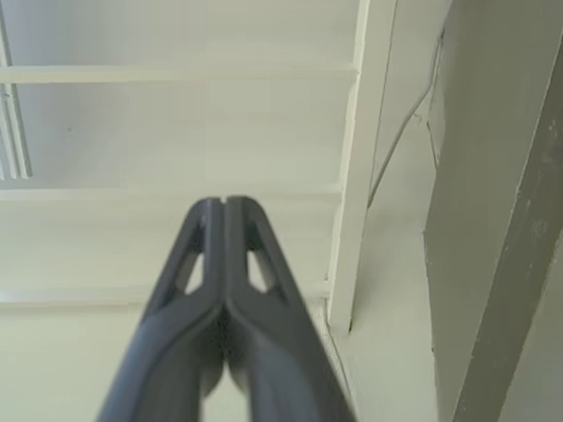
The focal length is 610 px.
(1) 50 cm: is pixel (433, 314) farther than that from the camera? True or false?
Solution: true
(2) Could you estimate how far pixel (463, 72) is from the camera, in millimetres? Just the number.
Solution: 924
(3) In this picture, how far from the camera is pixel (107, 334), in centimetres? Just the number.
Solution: 100.2
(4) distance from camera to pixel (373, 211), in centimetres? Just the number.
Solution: 110.4
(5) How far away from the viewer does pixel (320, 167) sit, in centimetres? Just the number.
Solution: 114.1
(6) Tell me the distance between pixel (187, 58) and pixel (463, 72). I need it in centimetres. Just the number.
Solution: 42.8
